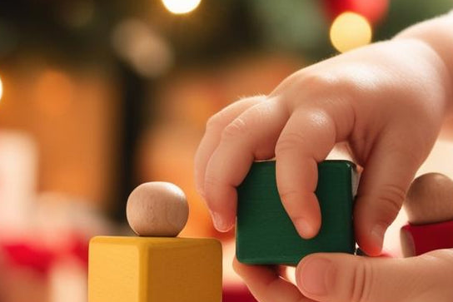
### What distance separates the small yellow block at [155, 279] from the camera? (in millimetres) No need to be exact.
657

